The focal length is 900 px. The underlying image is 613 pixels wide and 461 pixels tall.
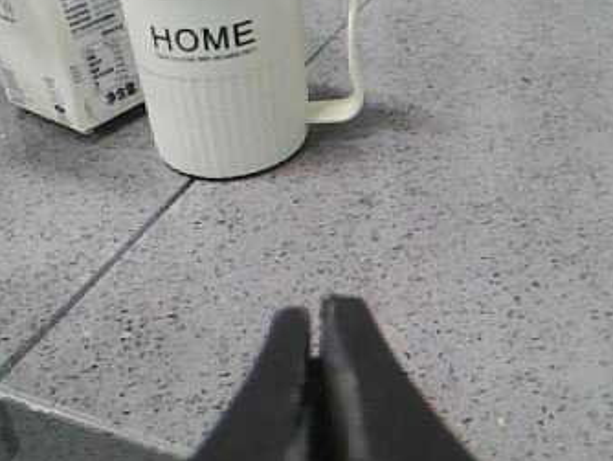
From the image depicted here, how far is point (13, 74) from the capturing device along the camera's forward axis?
46.6cm

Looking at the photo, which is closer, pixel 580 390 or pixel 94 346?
pixel 580 390

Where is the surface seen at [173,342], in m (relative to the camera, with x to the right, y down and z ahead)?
(-0.049, 0.040, 0.339)

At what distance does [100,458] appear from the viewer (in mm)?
318

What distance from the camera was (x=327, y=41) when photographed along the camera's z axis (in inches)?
20.84

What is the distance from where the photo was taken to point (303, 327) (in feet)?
0.355

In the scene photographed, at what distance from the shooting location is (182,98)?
1.292 ft

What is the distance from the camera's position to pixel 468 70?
0.486m

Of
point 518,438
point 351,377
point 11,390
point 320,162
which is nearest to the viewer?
point 351,377

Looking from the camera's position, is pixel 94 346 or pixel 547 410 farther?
pixel 94 346

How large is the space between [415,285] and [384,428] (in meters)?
0.268

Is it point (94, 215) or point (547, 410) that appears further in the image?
point (94, 215)

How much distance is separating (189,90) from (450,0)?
23.8 cm

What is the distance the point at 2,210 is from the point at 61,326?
9.3cm

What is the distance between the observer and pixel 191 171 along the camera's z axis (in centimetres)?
42.2

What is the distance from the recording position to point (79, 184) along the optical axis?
43.1 centimetres

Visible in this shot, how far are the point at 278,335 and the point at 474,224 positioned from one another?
284 millimetres

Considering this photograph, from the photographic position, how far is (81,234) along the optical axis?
1.308ft

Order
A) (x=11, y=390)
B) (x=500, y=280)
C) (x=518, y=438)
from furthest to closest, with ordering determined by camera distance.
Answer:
(x=500, y=280), (x=11, y=390), (x=518, y=438)

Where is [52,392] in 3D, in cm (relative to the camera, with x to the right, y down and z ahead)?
(-8.8, 5.5, 32.6)

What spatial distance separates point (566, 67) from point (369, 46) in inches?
4.42

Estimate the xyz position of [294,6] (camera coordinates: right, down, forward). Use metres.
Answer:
(-0.005, -0.098, 0.388)

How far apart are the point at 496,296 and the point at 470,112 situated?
0.450 ft
